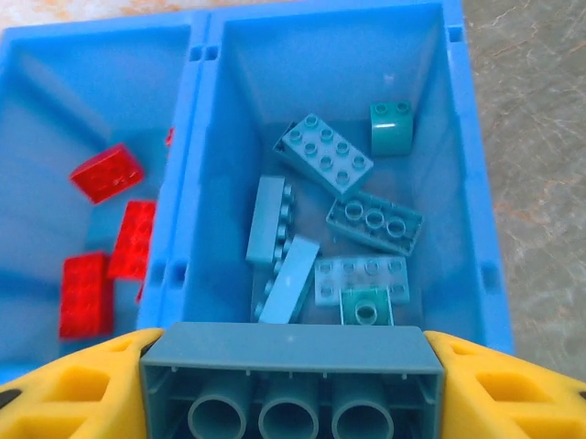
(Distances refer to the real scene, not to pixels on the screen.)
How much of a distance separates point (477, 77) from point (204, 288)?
0.294 m

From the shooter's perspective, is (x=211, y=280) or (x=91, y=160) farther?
(x=91, y=160)

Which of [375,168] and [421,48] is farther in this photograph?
[375,168]

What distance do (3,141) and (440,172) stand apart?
0.284 m

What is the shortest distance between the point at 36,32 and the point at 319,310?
0.898 feet

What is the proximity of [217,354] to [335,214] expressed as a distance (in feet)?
0.654

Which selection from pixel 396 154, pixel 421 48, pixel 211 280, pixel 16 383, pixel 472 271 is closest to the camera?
pixel 16 383

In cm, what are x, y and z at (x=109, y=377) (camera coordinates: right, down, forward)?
(-3.6, 3.1, 6.8)

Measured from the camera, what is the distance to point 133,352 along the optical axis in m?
0.076

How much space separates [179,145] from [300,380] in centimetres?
15.8

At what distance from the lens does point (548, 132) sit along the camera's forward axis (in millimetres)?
290

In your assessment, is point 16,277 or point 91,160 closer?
point 16,277

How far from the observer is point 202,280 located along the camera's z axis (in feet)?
0.610

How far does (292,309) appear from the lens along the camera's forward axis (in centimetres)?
23.5

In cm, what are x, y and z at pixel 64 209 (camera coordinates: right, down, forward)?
(-18.7, -0.5, 28.6)

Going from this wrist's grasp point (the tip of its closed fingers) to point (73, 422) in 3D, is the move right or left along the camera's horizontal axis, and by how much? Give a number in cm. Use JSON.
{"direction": "left", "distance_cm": 3.6}

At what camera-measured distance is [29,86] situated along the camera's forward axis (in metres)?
0.258

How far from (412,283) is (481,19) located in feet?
0.878

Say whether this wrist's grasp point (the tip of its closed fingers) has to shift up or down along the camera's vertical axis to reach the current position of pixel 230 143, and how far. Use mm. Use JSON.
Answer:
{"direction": "up", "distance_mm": 83}

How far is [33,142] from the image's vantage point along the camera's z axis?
0.260 meters

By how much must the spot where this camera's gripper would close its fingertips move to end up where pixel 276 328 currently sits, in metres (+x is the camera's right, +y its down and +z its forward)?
(-0.005, -0.010, -0.013)

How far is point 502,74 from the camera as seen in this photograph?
0.314 meters

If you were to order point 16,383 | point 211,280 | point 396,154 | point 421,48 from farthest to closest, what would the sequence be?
point 396,154
point 421,48
point 211,280
point 16,383

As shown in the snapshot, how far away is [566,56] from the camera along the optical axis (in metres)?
0.312

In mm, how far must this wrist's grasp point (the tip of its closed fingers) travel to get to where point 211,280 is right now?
115

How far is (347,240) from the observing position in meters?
0.271

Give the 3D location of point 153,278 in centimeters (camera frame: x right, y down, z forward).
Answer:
(-6.9, 3.0, 17.2)
